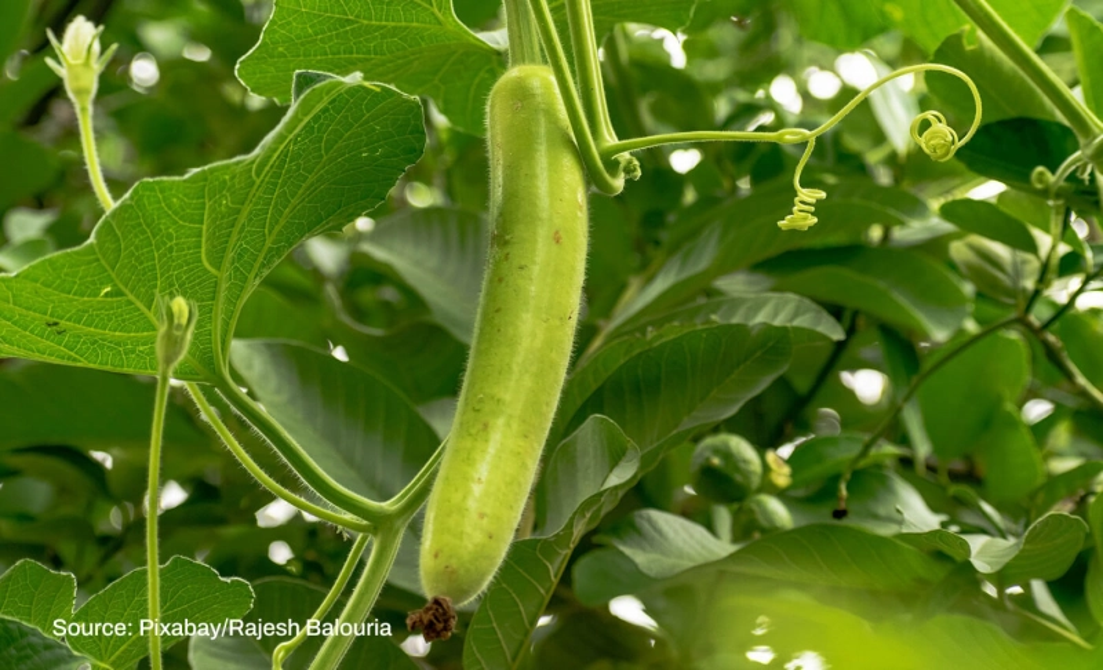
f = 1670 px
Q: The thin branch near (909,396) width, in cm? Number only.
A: 0.6
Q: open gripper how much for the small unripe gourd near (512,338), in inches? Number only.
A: 1.8
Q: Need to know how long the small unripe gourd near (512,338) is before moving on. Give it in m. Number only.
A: 0.255
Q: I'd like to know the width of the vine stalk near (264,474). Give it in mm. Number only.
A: 6
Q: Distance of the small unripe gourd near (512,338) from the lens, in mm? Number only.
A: 783
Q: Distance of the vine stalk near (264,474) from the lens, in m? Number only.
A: 0.880
